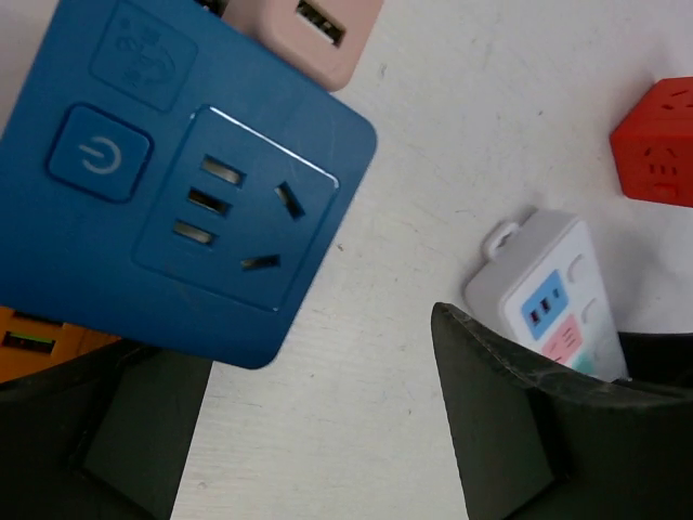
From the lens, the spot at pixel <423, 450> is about 28.1 centimetres away.
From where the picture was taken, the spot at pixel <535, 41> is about 22.7 centimetres away.
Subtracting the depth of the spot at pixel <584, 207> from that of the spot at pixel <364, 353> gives -6.2 centimetres.
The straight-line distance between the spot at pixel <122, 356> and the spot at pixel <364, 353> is 15.3 centimetres.
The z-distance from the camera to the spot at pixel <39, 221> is 6.8 centimetres.
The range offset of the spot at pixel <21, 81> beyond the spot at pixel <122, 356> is 3.6 centimetres.
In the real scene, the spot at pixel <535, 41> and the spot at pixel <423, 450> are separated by 25.4 centimetres, point to point.
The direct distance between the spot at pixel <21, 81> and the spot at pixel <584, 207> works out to 31.4 centimetres.
